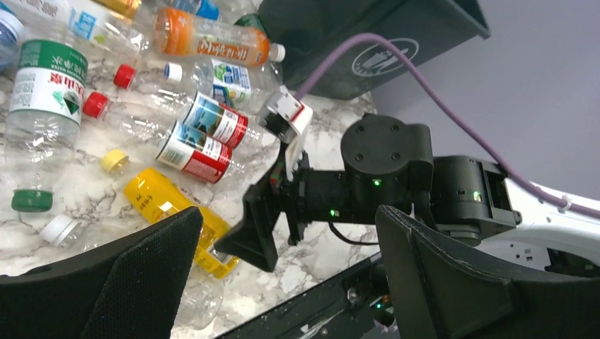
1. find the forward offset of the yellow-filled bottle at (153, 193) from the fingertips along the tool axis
Approximately 14.5 centimeters.
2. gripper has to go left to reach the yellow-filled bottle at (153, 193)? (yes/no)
yes
